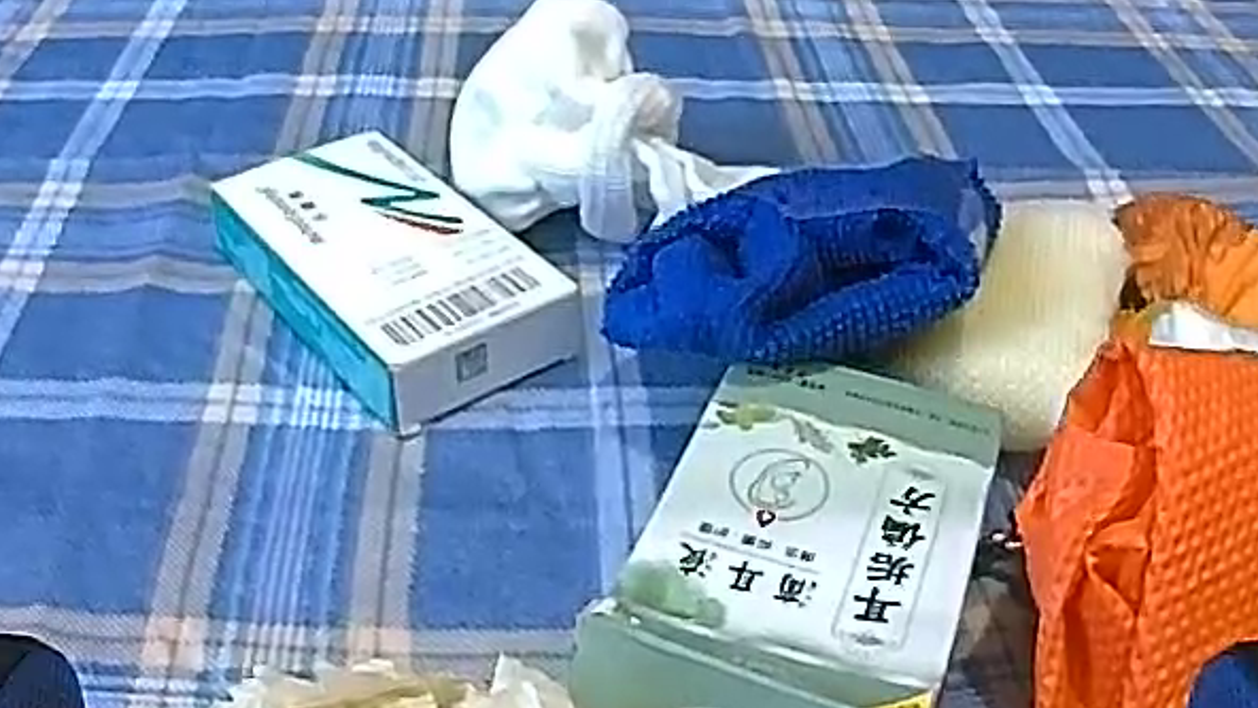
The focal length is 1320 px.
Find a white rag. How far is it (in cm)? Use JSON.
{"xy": [551, 124], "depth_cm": 31.4}
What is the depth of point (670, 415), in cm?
28.2
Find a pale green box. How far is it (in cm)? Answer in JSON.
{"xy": [776, 698], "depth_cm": 19.0}
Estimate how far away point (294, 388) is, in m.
0.28
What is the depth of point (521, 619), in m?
0.23
